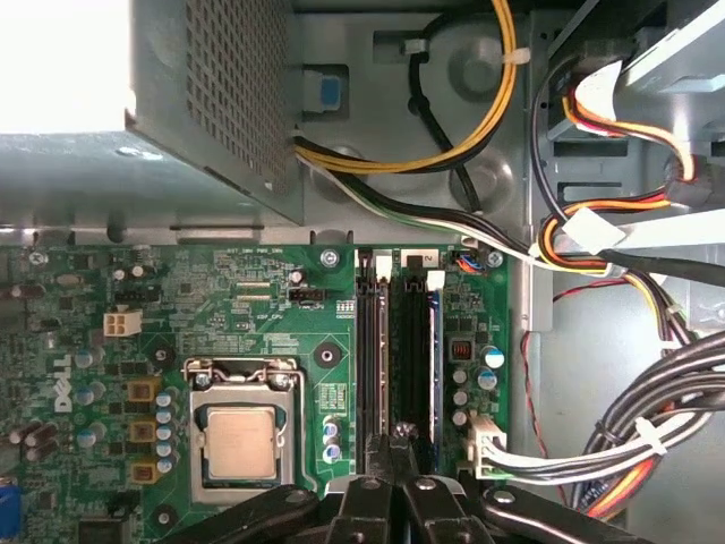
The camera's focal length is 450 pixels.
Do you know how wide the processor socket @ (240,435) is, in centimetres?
3.1 centimetres

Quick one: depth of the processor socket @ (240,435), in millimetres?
196 millimetres

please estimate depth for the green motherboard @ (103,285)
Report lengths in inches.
7.9 inches

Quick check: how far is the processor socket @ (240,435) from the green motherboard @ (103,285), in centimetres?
9.2 centimetres

